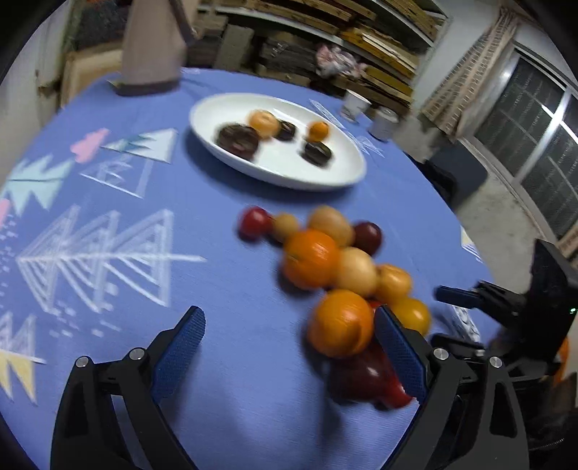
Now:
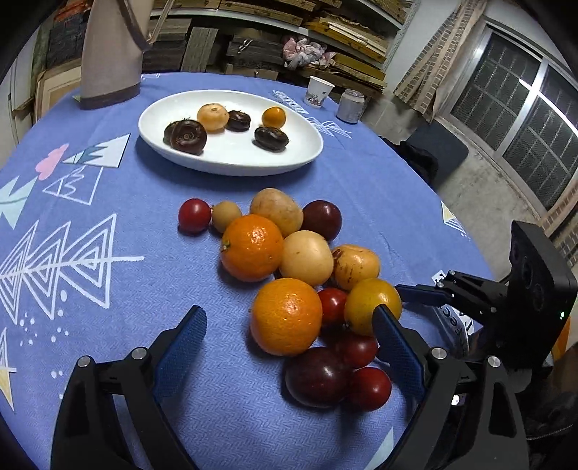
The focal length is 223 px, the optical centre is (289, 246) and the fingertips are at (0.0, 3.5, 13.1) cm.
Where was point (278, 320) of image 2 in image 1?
[341, 326]
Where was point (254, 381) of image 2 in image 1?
[306, 379]
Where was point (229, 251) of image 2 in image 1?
[297, 262]
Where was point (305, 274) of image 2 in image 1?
[356, 288]
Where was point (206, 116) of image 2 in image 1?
[259, 123]
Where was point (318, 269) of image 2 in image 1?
[366, 284]
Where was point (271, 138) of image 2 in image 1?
[318, 153]
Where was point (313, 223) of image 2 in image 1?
[361, 242]
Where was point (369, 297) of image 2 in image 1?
[408, 311]
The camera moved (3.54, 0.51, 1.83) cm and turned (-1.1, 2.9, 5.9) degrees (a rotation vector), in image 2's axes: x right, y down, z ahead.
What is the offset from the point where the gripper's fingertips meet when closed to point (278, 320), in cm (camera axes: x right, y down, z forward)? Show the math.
Same point in image 1: (341, 326)
Lens distortion: too large to triangulate
Estimated depth ~ 11.0 cm
Right of the camera ~ -0.6 cm
Down from the camera ~ 3.8 cm
Offset = (right, down, depth) - fingertips = (-0.6, 3.8, 11.0) - (0.0, 3.5, 13.1) = (-0.6, 0.3, -2.1) cm
Would closing now pinch that exact spot? yes
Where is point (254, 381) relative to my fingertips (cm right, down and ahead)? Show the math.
Same point in image 1: (306, 379)
Lens distortion: too large to triangulate
Estimated depth ~ 11.9 cm
Right of the camera ~ -2.2 cm
Down from the camera ~ 8.4 cm
Offset = (right, down, depth) - fingertips = (-2.2, 8.4, 11.9) - (0.0, 3.5, 13.1) = (-2.2, 4.9, -1.2) cm
Would closing now pinch that exact spot? no
